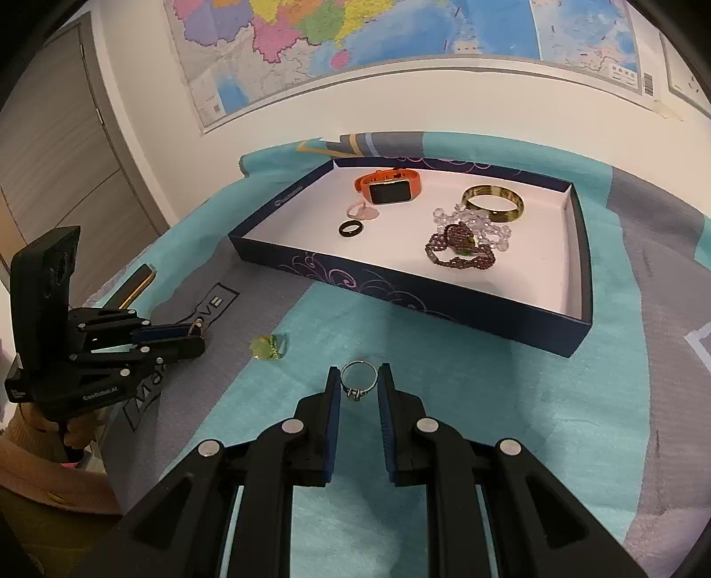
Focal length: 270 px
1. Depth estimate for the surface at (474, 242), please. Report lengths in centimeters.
Around 18.0 centimeters.
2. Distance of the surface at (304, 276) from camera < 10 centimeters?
no
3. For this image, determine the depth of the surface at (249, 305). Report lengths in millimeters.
Close to 212 millimeters.
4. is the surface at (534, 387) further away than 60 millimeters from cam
yes
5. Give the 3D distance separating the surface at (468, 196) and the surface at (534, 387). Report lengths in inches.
About 7.6 inches apart.
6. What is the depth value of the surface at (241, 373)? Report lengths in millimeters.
It's roughly 167 millimeters from the lens.
